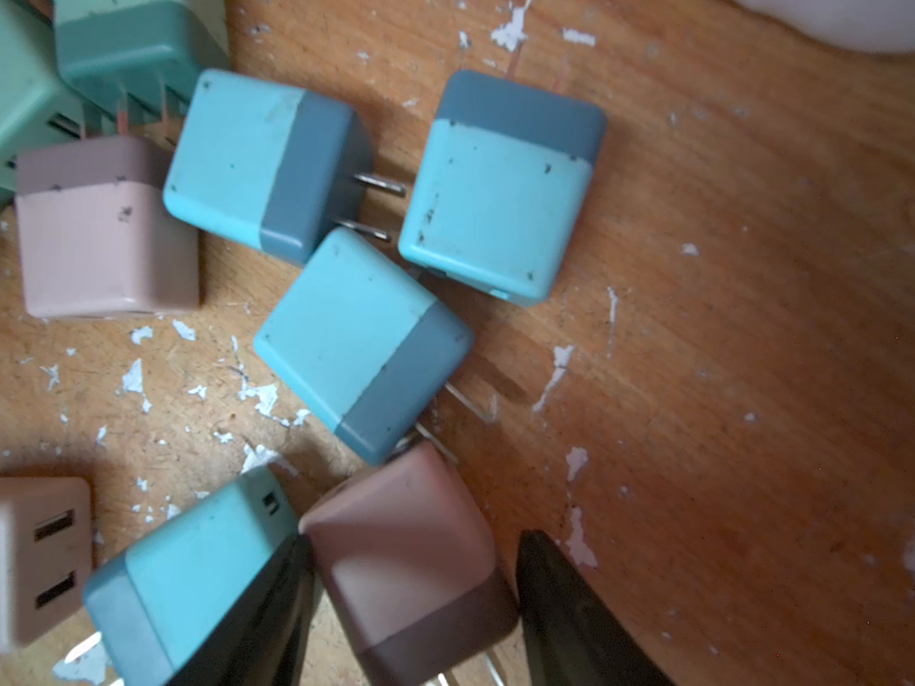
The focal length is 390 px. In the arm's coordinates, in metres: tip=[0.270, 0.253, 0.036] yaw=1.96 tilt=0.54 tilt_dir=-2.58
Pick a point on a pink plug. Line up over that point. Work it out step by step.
Pink plug: at (413, 575)
Going straight down, the gripper lands at: (417, 553)
Offset right in the image ~ 0.001 m
Offset up in the image ~ 0.002 m
Image right, in the arm's axes = (cos(yaw), sin(yaw)) = (cos(1.96), sin(1.96)) = (-0.379, 0.925)
Image up, in the arm's axes = (-sin(yaw), cos(yaw)) = (-0.925, -0.379)
Move = offset right * image right + offset up * image up = 0.001 * (-0.379, 0.925) + 0.002 * (-0.925, -0.379) = (-0.002, 0.000) m
Goal = tip + move = (0.270, 0.253) + (-0.002, 0.000) = (0.268, 0.253) m
Distance to move = sqrt((-0.002)**2 + 0.000**2) = 0.002 m
Lined up before moving (within 0.02 m)? 0.002 < 0.02, so yes
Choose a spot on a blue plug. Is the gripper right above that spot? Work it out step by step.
Blue plug: at (193, 571)
Going straight down, the gripper lands at: (417, 553)
Offset right in the image ~ -0.058 m
Offset up in the image ~ -0.007 m
Image right, in the arm's axes = (cos(yaw), sin(yaw)) = (cos(1.96), sin(1.96)) = (-0.379, 0.925)
Image up, in the arm's axes = (-sin(yaw), cos(yaw)) = (-0.925, -0.379)
Move = offset right * image right + offset up * image up = -0.058 * (-0.379, 0.925) + (-0.007) * (-0.925, -0.379) = (0.028, -0.051) m
Goal = tip + move = (0.270, 0.253) + (0.028, -0.051) = (0.298, 0.202) m
Distance to move = sqrt(0.028**2 + (-0.051)**2) = 0.058 m
Lined up (within 0.02 m)? 0.058 >= 0.02, so no
